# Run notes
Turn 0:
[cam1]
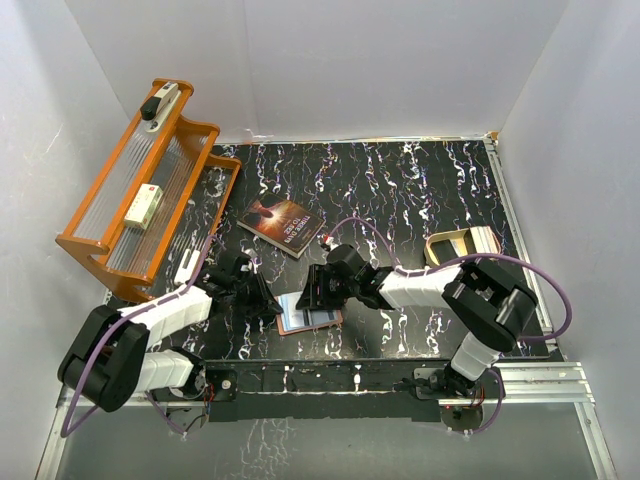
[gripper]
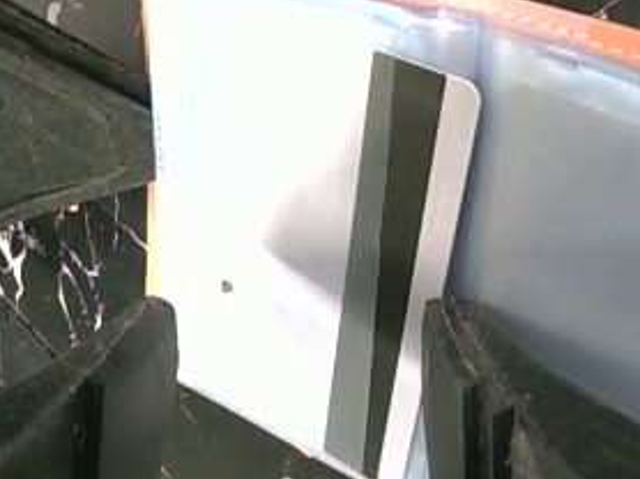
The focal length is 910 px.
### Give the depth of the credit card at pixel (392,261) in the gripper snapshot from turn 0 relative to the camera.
15.3 centimetres.

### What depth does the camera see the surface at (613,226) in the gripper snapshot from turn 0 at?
Depth: 12.3 centimetres.

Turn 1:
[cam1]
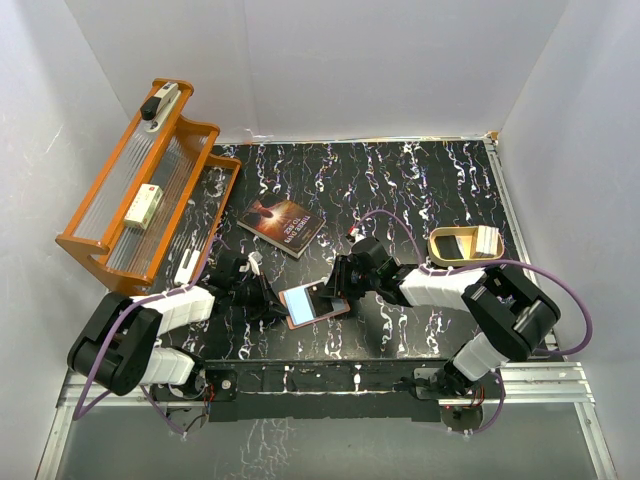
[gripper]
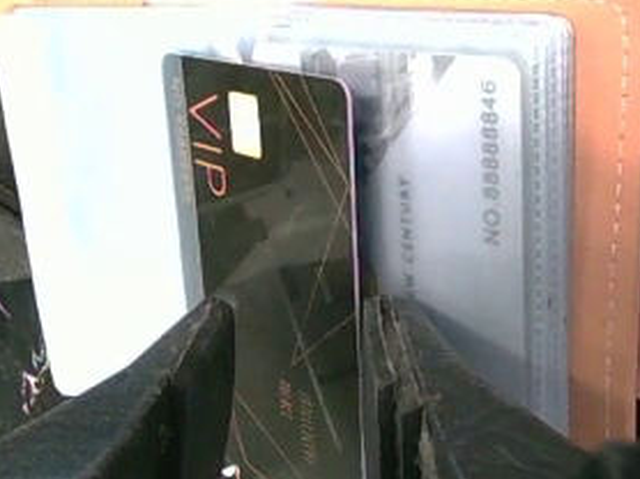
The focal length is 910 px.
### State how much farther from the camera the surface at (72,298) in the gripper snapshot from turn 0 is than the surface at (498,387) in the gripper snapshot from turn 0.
The gap is 16.2 centimetres.

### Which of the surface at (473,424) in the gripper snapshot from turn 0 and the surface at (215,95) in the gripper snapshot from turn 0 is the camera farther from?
It's the surface at (215,95) in the gripper snapshot from turn 0.

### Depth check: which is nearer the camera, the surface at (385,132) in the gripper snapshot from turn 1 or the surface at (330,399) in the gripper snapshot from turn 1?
That's the surface at (385,132) in the gripper snapshot from turn 1.

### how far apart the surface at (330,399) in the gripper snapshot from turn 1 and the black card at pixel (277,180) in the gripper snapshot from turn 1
4.1 centimetres

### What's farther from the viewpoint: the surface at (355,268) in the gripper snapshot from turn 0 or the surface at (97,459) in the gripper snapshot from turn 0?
The surface at (355,268) in the gripper snapshot from turn 0, it's more distant.

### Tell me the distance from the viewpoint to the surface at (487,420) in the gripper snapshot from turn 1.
About 9.0 centimetres from the camera.

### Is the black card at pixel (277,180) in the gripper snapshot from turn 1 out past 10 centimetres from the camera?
yes

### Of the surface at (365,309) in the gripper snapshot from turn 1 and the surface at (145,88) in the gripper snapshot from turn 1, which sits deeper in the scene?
The surface at (145,88) in the gripper snapshot from turn 1.

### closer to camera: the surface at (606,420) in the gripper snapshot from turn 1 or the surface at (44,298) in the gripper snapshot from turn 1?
Looks like the surface at (606,420) in the gripper snapshot from turn 1.

